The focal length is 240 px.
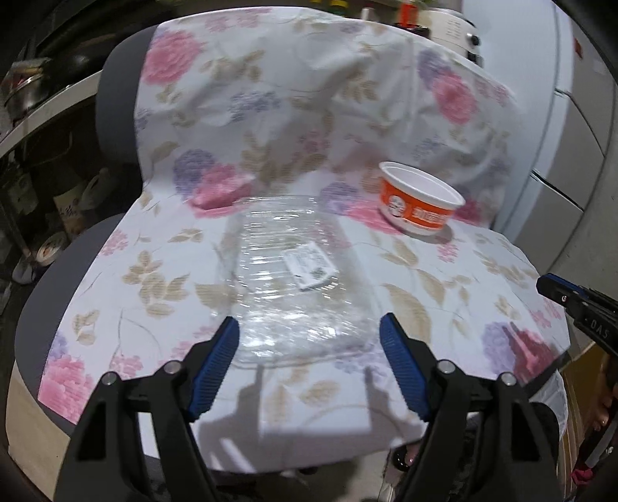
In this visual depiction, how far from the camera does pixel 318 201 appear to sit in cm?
38.5

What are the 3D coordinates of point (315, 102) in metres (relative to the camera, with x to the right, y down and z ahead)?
(0.011, -0.230, 0.291)

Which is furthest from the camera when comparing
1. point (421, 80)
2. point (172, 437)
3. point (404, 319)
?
point (421, 80)

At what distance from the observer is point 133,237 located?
0.903ft

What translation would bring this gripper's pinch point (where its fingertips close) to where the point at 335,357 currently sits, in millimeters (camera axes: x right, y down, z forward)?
(21, 41, 43)

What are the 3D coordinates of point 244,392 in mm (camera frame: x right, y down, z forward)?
(-46, 94, 148)

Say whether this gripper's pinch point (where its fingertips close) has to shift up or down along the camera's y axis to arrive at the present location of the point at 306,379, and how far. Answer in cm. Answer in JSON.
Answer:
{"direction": "down", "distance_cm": 5.2}

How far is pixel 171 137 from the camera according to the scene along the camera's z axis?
0.956 ft

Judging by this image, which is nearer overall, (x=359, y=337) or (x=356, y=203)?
(x=359, y=337)

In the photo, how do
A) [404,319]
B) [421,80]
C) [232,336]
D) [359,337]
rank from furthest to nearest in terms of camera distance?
[421,80] → [404,319] → [359,337] → [232,336]

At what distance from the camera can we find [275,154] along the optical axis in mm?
331

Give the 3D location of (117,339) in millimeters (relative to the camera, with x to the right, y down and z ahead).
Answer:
(-179, 74, 161)

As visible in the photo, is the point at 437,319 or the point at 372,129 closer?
the point at 437,319

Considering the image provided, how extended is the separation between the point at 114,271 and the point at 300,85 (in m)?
0.350

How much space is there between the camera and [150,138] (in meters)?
0.283

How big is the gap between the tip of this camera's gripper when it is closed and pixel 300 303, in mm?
82

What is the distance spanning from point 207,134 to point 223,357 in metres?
0.333

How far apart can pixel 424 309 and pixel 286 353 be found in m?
0.147

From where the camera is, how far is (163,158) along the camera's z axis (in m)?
0.311

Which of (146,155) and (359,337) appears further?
(146,155)

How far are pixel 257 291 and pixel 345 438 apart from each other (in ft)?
0.497

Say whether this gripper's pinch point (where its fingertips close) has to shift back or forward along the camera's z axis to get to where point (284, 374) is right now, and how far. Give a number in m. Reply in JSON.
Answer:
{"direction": "forward", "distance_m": 0.030}

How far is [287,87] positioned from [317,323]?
0.309 metres

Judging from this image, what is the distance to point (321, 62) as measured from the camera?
254mm

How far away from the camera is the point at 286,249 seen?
0.273 metres

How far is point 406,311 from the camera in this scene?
21.7 centimetres

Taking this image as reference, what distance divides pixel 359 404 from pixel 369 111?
0.380 m
